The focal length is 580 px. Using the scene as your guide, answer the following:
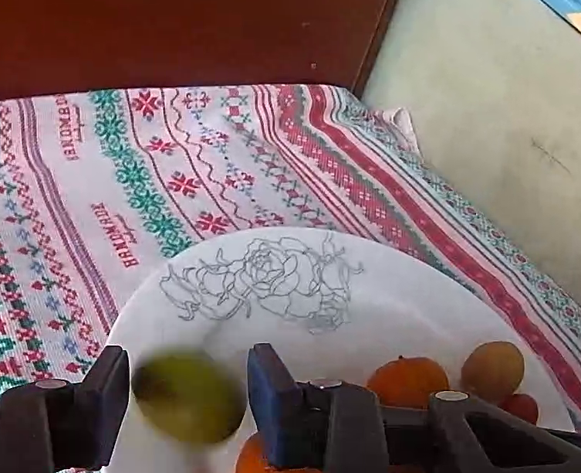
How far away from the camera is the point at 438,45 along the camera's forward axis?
40.6 centimetres

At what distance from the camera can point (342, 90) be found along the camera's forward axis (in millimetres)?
420

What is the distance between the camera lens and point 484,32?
1.231ft

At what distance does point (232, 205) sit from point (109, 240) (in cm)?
7.6

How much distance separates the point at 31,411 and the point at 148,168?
0.715 feet

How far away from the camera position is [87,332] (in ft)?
0.690

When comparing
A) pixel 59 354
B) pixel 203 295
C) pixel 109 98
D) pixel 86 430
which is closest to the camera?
pixel 86 430

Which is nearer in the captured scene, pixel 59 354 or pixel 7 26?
pixel 59 354

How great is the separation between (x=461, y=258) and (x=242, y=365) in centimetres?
16.8

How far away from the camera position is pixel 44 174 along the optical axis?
260 mm

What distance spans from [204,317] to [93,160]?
112mm

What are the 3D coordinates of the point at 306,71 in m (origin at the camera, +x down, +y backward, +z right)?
(-0.115, -0.394, 0.013)

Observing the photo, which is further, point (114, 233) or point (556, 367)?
point (556, 367)

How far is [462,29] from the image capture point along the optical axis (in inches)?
15.22

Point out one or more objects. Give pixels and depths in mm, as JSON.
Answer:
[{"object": "pale cushion", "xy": [521, 151], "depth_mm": 372}, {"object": "blurred green fruit", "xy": [189, 396], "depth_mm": 149}]

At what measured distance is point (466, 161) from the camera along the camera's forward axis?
1.338 feet

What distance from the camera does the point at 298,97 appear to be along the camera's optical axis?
384 mm

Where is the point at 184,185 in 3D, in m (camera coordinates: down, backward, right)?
(-0.027, -0.300, -0.056)
